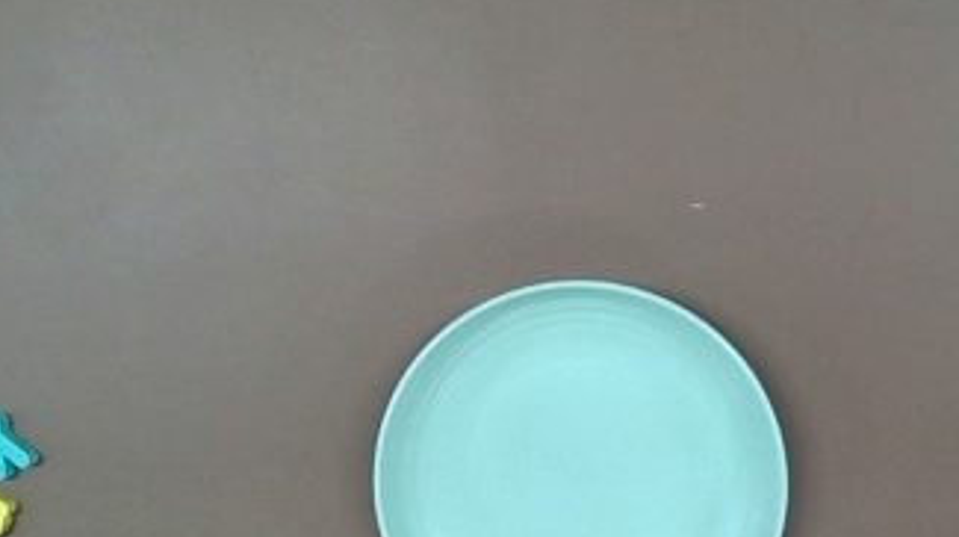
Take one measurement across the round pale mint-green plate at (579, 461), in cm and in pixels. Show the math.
Real size ≈ 19.8 cm
Edge pixels: (376, 483), (786, 483)
Size in the image = 786 − 376 = 410 px
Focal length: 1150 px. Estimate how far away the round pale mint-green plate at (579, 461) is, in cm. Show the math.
Depth = focal length × real size ÷ size in the image = 1150 × 19.8 ÷ 410 = 55.5 cm
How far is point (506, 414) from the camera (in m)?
0.56
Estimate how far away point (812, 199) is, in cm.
54.9
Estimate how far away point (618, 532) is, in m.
0.57
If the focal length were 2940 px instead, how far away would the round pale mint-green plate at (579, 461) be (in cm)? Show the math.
Depth = focal length × real size ÷ size in the image = 2940 × 19.8 ÷ 410 = 142.0 cm
